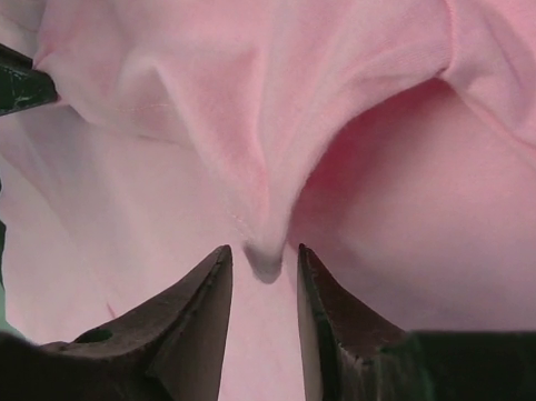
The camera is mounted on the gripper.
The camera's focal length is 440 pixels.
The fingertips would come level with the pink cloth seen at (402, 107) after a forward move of 2.3 cm.
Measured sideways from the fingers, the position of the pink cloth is 4.1 cm right.
